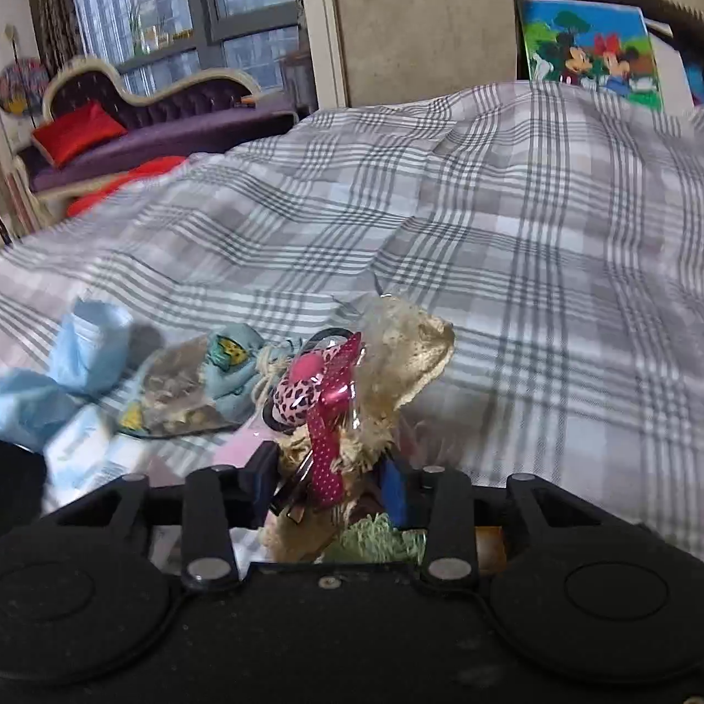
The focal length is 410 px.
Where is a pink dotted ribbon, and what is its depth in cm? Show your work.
Position in the image: (332, 404)
Edge pixels: (319, 506), (337, 354)
Apparent span = sqrt((337 - 319)^2 + (506 - 354)^2) = 153 px
True span ≈ 5.0 cm
Distance from the camera = focal length * true span / apparent span = 410 * 5.0 / 153 = 13.4 cm
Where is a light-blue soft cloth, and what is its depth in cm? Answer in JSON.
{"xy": [20, 407], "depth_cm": 19.8}
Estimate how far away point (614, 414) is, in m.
0.192
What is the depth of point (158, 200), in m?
0.442
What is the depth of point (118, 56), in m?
1.644
